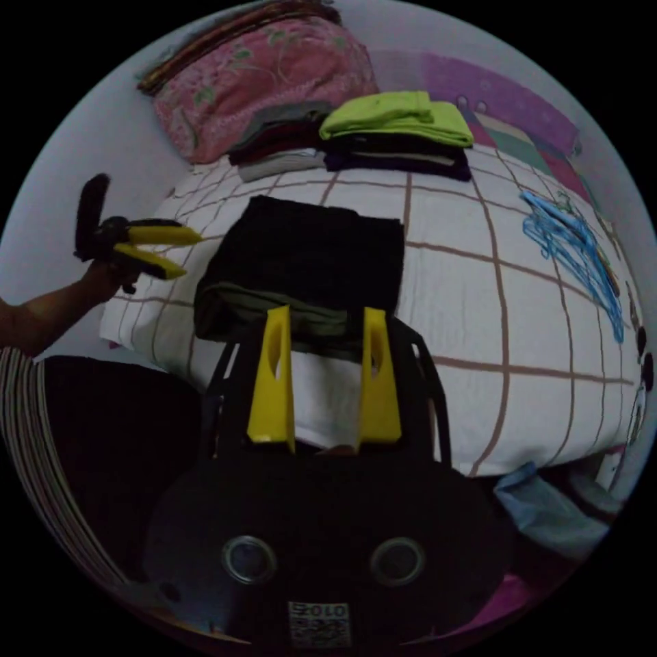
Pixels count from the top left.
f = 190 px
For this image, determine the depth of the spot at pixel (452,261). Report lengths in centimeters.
About 25.7 centimeters.
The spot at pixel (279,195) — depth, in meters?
Looks like 0.399 meters.
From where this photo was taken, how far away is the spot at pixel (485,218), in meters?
0.266 meters or so.
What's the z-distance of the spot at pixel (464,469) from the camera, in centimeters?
About 18.4 centimeters from the camera.
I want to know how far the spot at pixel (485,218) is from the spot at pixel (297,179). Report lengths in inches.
It comes to 18.2 inches.
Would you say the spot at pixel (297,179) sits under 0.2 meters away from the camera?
no
